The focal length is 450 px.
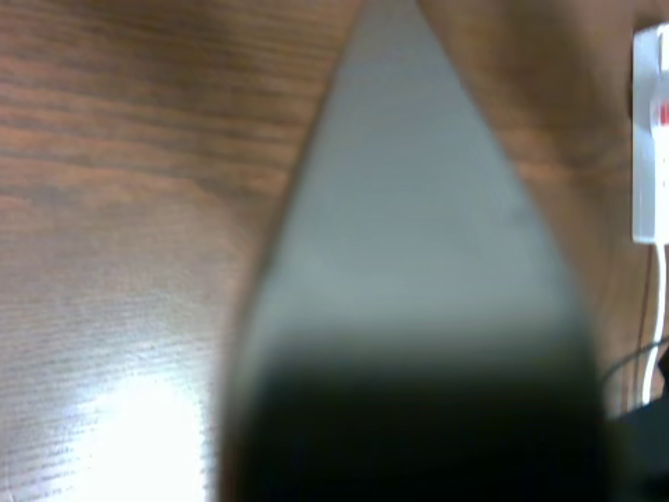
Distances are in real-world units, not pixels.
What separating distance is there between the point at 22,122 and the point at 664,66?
493 mm

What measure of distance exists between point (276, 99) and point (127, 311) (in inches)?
5.86

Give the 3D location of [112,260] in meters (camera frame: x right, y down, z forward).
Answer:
(-0.118, 0.005, 0.252)

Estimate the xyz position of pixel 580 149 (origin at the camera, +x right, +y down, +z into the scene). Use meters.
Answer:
(0.225, -0.092, 0.394)

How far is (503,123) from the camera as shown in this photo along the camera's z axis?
0.354 metres

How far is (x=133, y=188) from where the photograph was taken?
0.253 metres

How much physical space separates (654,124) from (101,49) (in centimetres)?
44.0

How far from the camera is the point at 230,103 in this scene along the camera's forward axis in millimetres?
268

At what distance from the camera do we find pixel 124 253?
25.4 centimetres

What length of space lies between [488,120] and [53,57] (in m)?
0.282

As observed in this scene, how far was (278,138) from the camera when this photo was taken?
0.923 feet

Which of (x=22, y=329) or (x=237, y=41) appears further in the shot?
(x=237, y=41)

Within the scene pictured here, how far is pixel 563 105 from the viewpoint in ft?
1.245

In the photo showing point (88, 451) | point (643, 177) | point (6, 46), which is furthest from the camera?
point (643, 177)

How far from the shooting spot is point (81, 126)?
0.790ft

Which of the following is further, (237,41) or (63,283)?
(237,41)

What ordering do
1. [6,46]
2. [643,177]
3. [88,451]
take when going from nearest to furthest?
[6,46] < [88,451] < [643,177]

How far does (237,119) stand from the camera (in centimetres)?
27.1

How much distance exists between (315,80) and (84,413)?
0.762ft

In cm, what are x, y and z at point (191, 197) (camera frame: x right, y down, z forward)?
(-8.0, -3.0, 26.5)

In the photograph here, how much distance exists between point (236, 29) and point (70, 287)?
0.168m

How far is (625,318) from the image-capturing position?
1.457 ft

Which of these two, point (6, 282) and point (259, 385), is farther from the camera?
point (259, 385)
